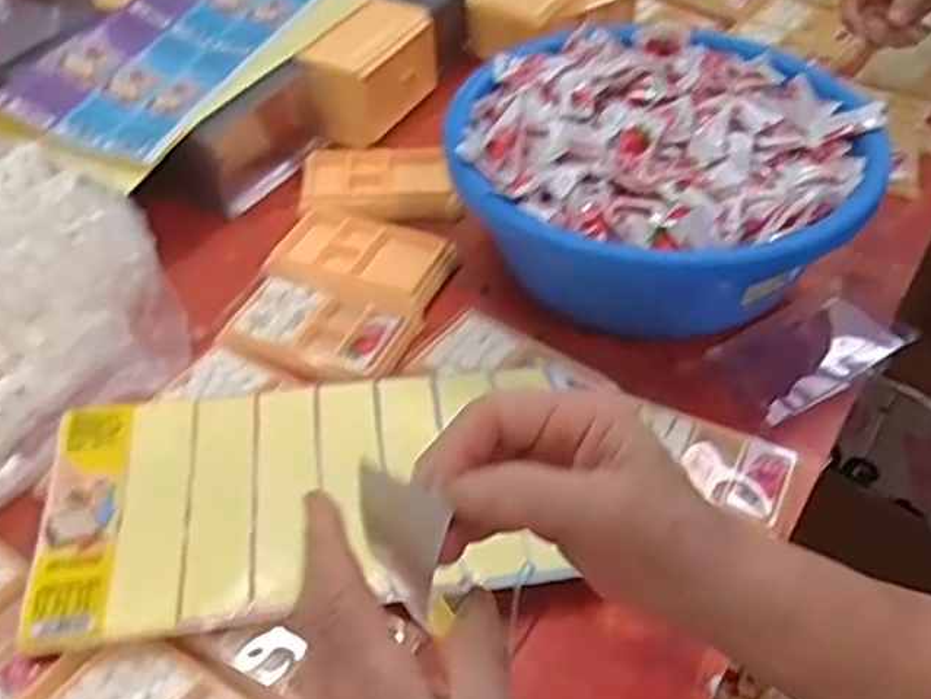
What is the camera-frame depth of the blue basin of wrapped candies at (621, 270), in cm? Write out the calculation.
Edge pixels: (447, 167), (892, 167)
True size across the view ≈ 34.8 cm
Size in the image = 892 − 447 = 445 px
Focal length ≈ 850 px
Depth = focal length × true size / size in the image = 850 × 34.8 / 445 = 66.5 cm
